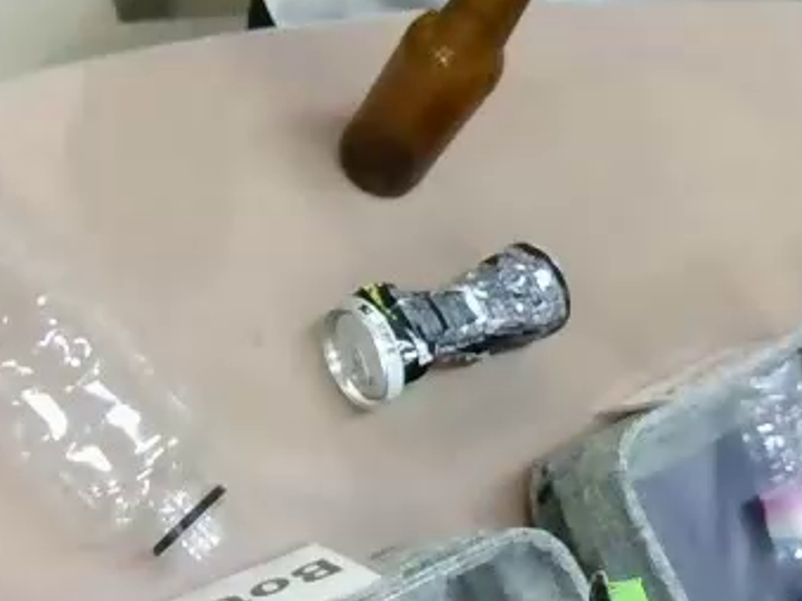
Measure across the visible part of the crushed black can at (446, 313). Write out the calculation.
True size ≈ 13.6 cm
Edges: (328, 363), (560, 267)
Size in pixels = √((560 - 328)² + (363 - 267)²) = 251 px
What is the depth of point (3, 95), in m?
0.44
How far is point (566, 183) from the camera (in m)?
0.55
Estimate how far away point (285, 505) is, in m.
0.42
